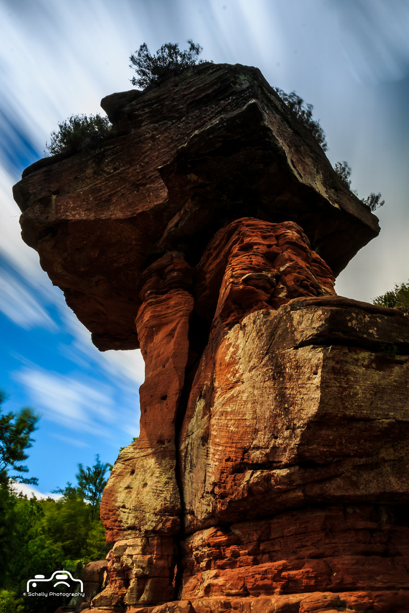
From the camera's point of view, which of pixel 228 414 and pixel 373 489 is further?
pixel 228 414

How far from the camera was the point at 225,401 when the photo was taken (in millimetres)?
7535

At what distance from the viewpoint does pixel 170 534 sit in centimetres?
795

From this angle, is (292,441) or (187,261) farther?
(187,261)

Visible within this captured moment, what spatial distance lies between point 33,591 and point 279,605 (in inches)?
681

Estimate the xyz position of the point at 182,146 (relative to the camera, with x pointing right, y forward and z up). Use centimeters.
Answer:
(-53, 1011, 385)

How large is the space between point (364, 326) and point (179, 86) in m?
9.62

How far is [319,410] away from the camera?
5883 millimetres

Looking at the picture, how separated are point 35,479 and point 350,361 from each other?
40.4 ft

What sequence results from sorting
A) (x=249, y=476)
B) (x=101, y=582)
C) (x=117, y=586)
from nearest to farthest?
(x=249, y=476) < (x=117, y=586) < (x=101, y=582)

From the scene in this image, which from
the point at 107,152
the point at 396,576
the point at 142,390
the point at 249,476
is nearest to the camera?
the point at 396,576

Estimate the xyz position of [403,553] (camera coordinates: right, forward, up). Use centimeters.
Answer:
(270, 571, -337)

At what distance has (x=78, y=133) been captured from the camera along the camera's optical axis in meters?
13.0

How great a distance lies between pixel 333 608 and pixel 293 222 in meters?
7.39

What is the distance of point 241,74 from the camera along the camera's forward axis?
11.6 meters

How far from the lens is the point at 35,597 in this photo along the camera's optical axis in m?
18.8

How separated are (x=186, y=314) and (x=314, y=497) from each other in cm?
576

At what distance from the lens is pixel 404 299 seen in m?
13.5

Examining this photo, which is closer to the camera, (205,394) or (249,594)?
(249,594)

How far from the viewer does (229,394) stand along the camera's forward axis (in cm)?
755

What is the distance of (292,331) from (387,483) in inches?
100

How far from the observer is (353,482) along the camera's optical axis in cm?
589

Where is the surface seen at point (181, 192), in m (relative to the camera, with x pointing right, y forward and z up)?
(-0.60, 10.92, 2.98)
